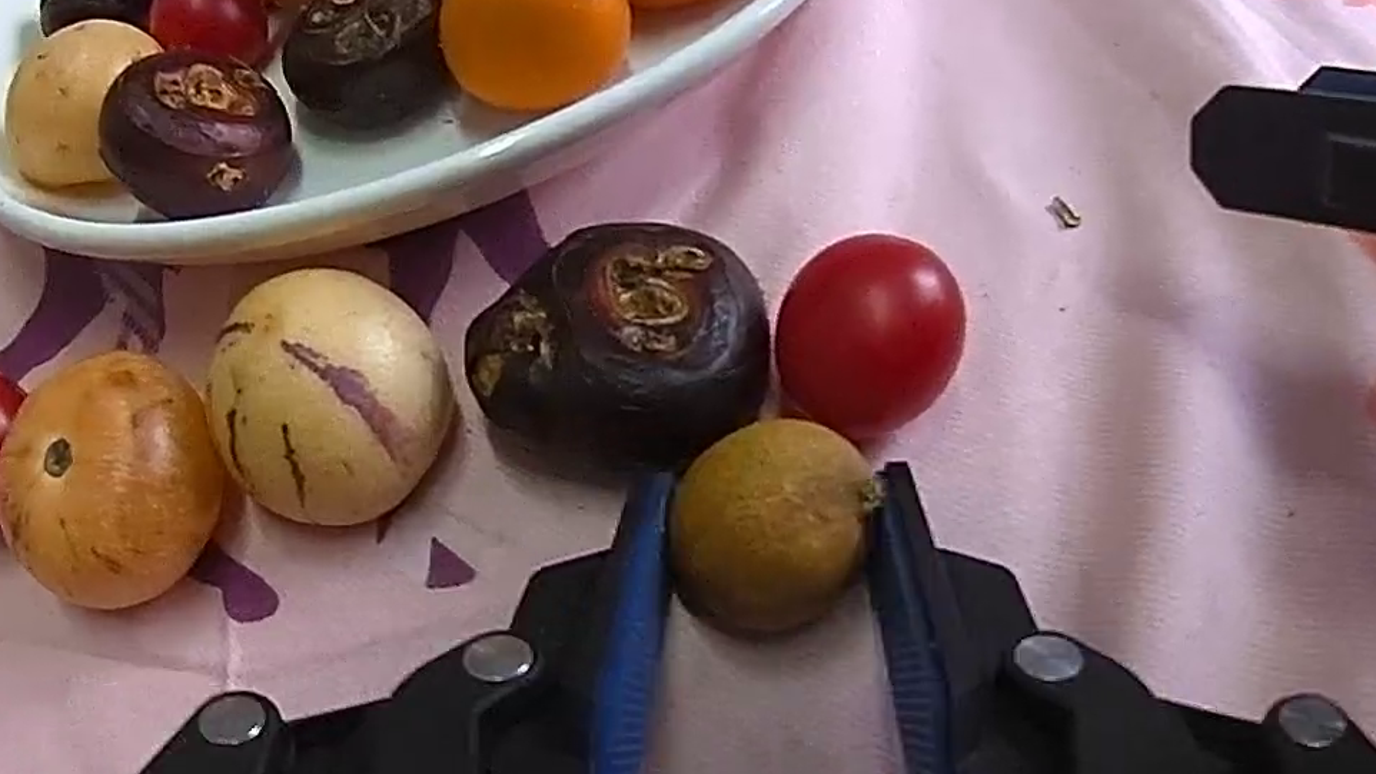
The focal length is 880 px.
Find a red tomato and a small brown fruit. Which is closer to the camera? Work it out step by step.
Red tomato: pixel (870, 332), depth ~ 12.6 cm
Small brown fruit: pixel (773, 545), depth ~ 10.5 cm
Comparison: 10.5 < 12.6
Closer to the camera: small brown fruit
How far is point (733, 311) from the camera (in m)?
0.131
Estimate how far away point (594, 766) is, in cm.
6.7
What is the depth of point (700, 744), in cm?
10.7
